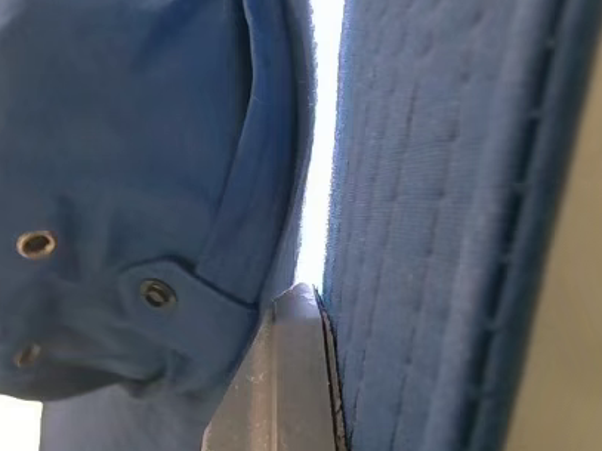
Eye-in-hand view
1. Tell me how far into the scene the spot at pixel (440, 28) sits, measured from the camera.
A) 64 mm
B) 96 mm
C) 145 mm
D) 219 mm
A
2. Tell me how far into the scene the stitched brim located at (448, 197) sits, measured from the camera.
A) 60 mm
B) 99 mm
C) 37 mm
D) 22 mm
A
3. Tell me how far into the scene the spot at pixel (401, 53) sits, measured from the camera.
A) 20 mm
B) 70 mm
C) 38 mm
B
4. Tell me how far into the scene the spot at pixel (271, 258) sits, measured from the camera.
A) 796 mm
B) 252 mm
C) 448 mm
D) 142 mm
D
